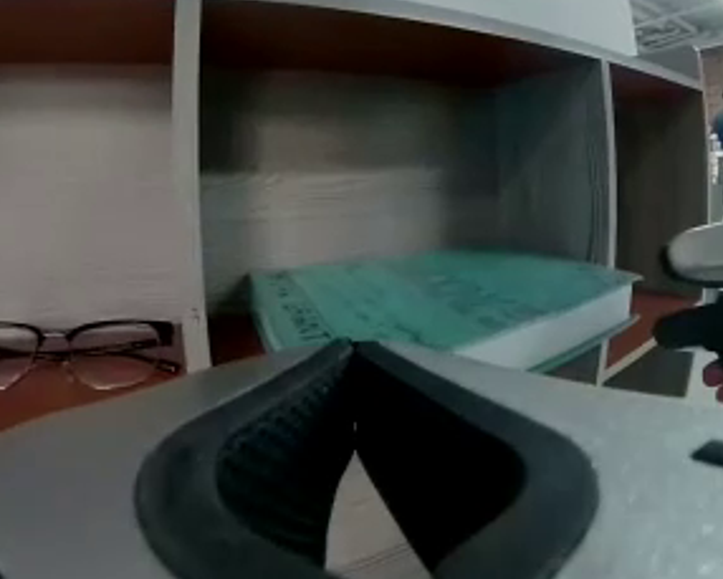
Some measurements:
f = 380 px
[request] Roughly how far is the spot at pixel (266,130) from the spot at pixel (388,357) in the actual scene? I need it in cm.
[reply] 23.5
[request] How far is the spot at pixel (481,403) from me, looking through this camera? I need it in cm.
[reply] 7.6
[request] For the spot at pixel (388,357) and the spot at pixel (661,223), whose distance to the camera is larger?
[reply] spot at pixel (661,223)
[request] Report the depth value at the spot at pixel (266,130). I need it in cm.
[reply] 27.3
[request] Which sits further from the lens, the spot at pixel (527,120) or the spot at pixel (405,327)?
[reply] spot at pixel (527,120)
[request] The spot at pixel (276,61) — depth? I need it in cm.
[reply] 24.1
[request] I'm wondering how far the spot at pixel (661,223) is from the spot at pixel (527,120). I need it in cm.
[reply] 28.1
